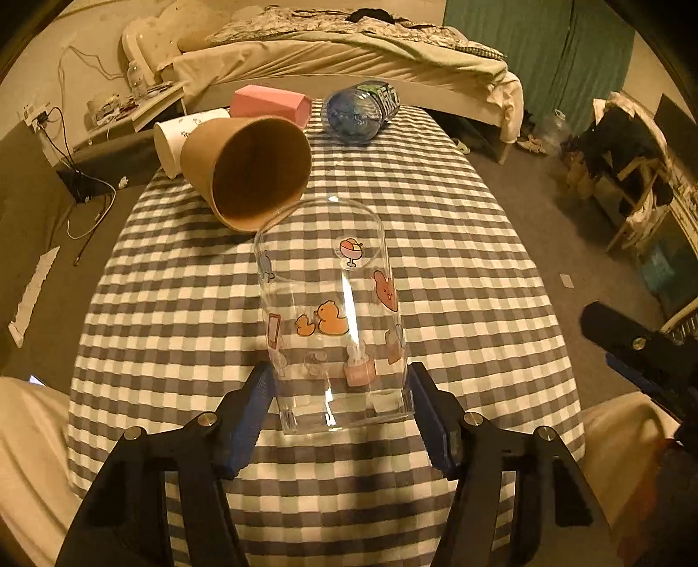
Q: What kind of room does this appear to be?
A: It appears to be a bedroom.
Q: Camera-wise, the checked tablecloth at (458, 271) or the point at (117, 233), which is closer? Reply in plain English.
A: The checked tablecloth at (458, 271), by the look of it.
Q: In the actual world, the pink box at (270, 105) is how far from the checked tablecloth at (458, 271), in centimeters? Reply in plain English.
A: Roughly 28.6 cm.
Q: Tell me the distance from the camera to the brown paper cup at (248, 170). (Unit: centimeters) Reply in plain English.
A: 22.5 cm.
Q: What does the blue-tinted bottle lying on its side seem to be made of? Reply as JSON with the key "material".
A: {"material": "plastic"}
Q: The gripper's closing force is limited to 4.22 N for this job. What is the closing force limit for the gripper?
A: The closing force limit is 4.22 N.
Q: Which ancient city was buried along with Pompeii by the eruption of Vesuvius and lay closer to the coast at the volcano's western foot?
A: Herculaneum
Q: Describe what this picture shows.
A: A gripper's dark jaws are on either side of a clear cup with cartoon pictures, with other cups, a pink object and a bottle further back on a checked cloth and a bed behind them.
